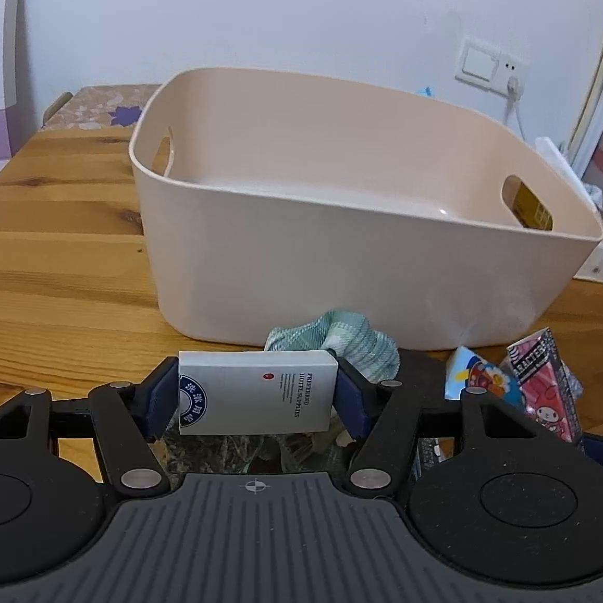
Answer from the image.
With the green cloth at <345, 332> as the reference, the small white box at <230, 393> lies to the left in the picture.
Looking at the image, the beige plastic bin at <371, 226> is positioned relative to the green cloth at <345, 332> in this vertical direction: up.
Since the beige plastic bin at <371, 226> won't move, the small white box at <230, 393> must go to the right in the image to meet it.
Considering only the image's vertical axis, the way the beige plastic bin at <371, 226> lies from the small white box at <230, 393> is up.
